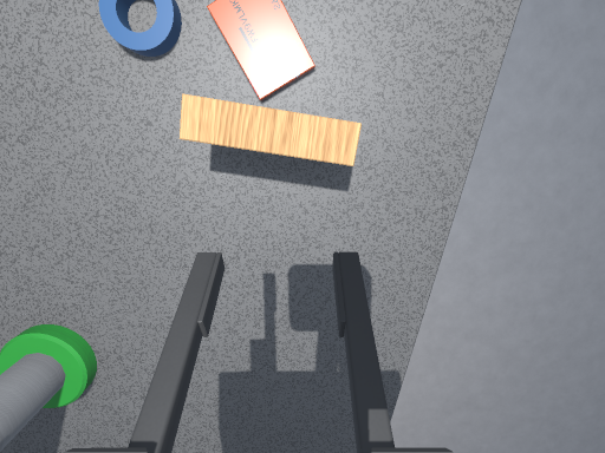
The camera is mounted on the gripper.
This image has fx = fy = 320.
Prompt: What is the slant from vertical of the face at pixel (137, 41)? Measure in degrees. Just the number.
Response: 90

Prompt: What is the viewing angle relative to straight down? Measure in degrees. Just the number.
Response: 14

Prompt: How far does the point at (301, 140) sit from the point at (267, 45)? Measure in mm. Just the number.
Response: 112

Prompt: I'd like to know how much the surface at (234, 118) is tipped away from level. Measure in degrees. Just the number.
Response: 0

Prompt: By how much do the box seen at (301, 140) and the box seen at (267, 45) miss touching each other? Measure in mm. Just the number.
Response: 13

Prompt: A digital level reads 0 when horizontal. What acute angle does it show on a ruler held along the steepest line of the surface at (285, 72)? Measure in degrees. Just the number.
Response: 0

